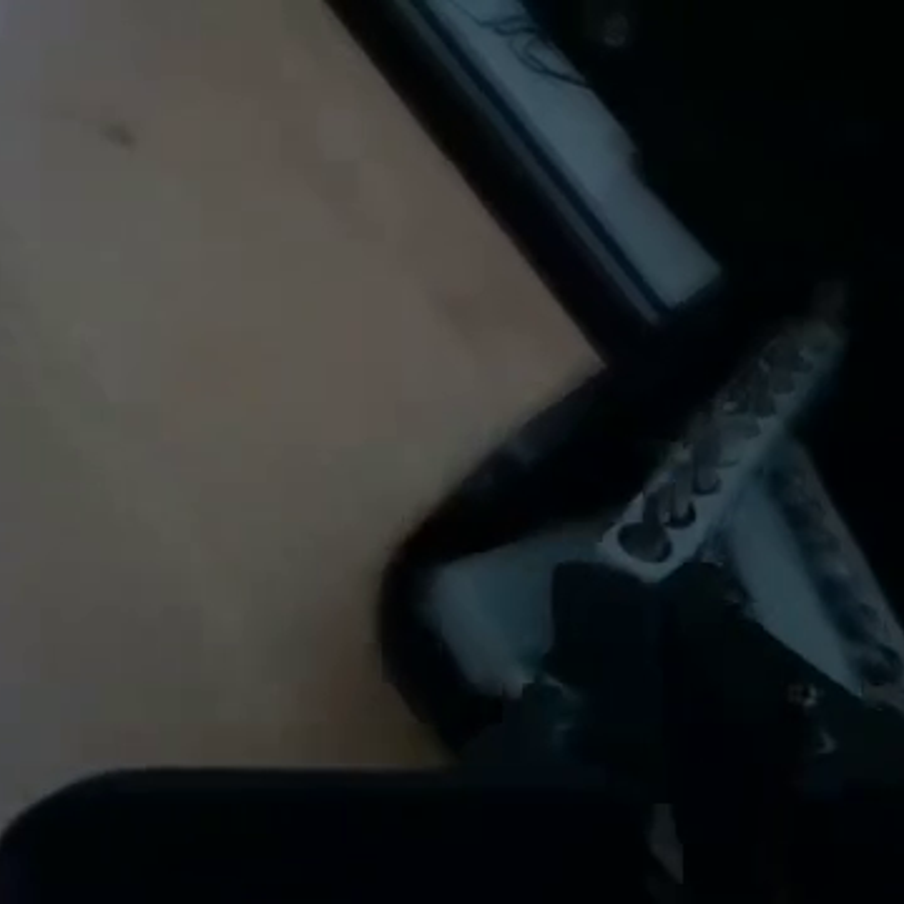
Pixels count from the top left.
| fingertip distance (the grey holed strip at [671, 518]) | 2 centimeters. |
